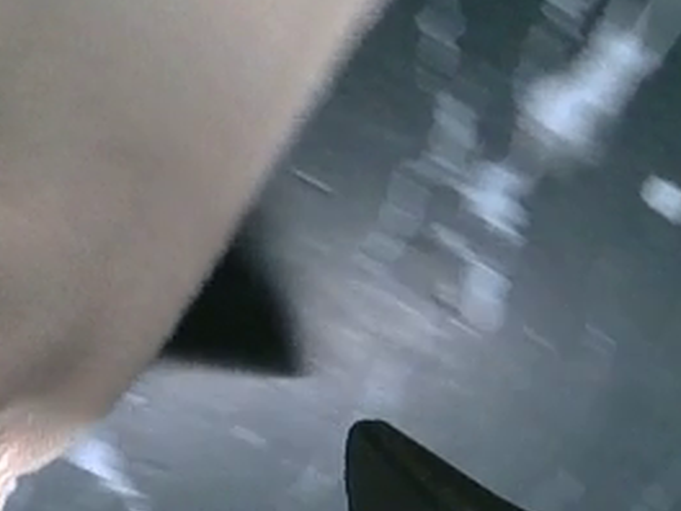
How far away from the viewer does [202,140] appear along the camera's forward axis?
0.465ft

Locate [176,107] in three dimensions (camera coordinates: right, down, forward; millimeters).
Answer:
(-22, -20, 138)

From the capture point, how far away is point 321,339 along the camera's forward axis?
16.2 centimetres

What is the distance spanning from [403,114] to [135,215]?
41 millimetres

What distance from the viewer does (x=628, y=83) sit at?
16.4cm

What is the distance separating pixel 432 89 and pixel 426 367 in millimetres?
46

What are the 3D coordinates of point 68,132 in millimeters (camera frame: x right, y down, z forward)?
(-37, -17, 134)

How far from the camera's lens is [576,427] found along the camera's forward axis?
7.41 inches

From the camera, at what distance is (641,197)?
173mm

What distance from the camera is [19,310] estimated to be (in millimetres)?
139

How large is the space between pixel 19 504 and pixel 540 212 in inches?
3.70

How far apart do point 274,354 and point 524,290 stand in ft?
0.139

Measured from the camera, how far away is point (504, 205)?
0.539 ft

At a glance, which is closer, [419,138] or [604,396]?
[419,138]

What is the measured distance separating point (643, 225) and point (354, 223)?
1.96 inches

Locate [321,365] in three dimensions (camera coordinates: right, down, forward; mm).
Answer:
(-3, 18, 163)

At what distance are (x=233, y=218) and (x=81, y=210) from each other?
0.074 feet

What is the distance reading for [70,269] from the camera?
0.141 meters

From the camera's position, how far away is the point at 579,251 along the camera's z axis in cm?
17.3
